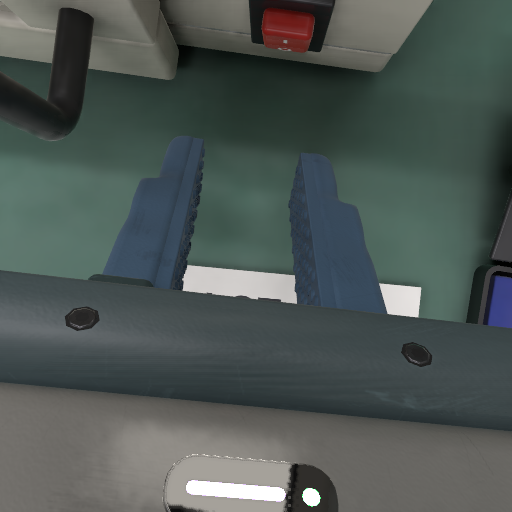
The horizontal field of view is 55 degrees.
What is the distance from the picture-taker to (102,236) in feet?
0.69

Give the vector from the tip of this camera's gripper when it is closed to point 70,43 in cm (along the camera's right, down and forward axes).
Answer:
(-5.1, -3.3, -2.2)

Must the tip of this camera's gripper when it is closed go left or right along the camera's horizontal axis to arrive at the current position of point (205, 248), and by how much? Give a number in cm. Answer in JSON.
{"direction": "left", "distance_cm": 1.9}

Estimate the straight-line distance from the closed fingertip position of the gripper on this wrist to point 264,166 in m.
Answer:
0.05

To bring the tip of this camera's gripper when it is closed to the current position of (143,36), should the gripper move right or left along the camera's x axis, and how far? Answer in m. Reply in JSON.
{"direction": "left", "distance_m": 0.033}

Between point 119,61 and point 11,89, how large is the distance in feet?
0.27

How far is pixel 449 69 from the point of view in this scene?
206mm

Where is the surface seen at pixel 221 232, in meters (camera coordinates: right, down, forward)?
(-0.015, -0.010, 0.210)

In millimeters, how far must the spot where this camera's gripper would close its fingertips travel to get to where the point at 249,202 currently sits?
48

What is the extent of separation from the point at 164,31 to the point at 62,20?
0.04 meters

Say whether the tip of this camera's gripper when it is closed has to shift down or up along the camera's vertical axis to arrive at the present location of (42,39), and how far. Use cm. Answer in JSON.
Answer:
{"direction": "up", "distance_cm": 4.7}

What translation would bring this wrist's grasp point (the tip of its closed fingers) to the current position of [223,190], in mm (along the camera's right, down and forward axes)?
(-12, 0, 48)

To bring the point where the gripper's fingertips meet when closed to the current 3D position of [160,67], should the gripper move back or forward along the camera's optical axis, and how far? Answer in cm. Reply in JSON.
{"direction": "forward", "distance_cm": 1.9}

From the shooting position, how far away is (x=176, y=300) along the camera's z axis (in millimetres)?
76

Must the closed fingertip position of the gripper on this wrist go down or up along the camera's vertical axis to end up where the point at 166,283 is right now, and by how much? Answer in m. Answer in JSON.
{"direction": "down", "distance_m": 0.033}

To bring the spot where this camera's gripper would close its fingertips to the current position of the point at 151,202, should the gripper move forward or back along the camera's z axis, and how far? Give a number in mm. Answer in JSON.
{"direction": "back", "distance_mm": 42}

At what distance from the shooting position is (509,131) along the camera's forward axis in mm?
207

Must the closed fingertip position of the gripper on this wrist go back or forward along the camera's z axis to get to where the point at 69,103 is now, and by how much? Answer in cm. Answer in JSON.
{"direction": "back", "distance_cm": 2.1}

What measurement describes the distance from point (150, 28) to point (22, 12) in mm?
38

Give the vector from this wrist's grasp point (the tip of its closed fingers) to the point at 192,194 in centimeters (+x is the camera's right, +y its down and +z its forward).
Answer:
(-1.4, 1.1, -3.2)
